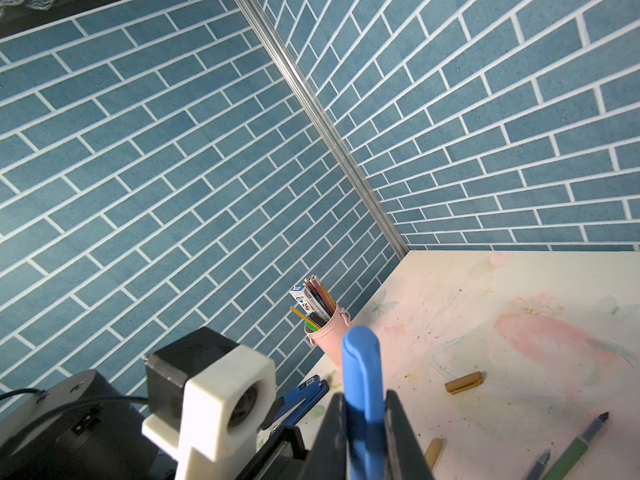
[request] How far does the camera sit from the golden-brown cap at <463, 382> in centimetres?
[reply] 41.4
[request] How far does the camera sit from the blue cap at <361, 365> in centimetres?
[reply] 8.2
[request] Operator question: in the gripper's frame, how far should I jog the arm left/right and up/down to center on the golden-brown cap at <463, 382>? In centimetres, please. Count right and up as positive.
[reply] 15.8, -26.8
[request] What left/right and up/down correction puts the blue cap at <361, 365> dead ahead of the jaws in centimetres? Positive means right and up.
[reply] 0.0, 2.1
